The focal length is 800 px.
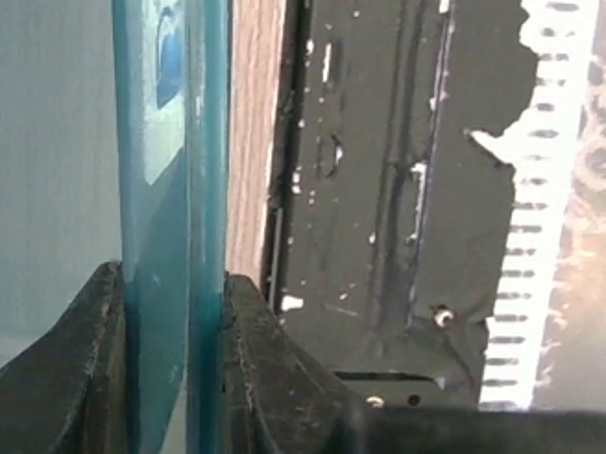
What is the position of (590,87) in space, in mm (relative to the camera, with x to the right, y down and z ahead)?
(124, -62, 371)

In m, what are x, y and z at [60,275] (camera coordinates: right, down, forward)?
(-0.105, 0.021, 0.336)

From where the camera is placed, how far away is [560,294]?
0.397 meters

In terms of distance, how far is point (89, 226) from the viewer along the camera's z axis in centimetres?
33.3

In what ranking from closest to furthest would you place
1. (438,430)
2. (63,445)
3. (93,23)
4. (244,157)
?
(438,430) → (63,445) → (93,23) → (244,157)

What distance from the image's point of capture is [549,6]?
355 mm

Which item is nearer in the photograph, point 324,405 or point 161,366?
point 324,405

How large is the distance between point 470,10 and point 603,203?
112mm

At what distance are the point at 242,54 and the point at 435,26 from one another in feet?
0.274

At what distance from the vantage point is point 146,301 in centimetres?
11.5

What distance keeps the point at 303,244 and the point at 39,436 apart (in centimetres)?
29.1

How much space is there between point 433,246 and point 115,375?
0.284 m

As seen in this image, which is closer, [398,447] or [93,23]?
[398,447]

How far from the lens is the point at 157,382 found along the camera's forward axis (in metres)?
0.116

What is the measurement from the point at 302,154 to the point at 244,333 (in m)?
0.245

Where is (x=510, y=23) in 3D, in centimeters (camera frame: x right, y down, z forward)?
(8.7, -8.8, 35.3)

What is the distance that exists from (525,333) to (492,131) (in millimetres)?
100

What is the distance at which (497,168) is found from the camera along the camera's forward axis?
14.58 inches

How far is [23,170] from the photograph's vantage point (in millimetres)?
320

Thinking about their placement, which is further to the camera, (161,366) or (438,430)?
(161,366)

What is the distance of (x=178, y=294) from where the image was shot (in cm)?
11.6

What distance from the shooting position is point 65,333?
10.4 centimetres

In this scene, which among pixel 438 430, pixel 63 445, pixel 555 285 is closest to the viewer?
pixel 438 430
